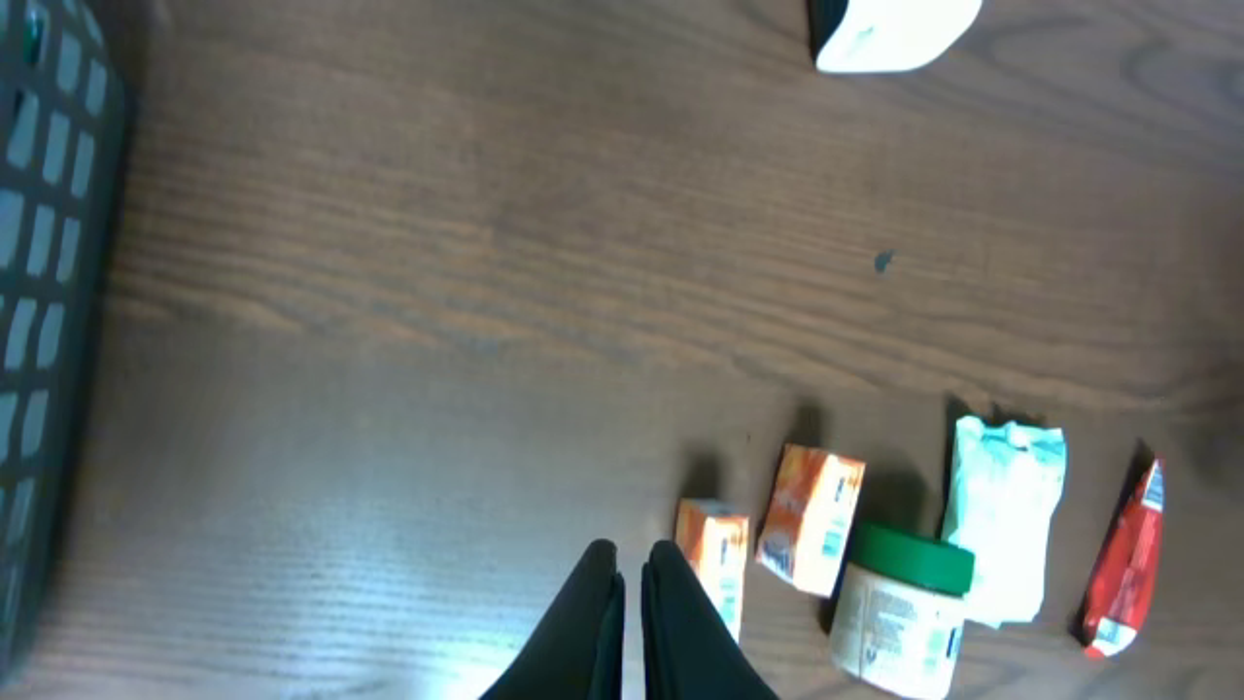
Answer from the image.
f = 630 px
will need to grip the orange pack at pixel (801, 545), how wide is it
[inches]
I'd say 1.9 inches.
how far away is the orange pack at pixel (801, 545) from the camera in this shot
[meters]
It's 0.338 meters away.
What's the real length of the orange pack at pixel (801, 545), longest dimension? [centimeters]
around 7.2 centimeters
